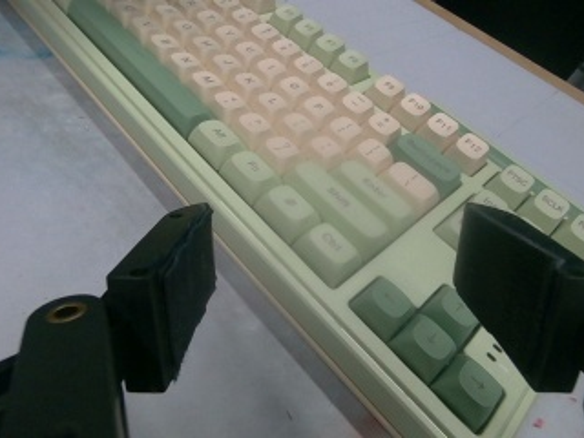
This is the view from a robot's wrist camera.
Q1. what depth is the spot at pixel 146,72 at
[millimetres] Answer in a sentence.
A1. It's roughly 191 millimetres from the lens.

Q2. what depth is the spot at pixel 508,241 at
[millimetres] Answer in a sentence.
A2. It's roughly 82 millimetres from the lens.

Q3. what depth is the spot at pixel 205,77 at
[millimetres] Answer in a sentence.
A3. It's roughly 197 millimetres from the lens.

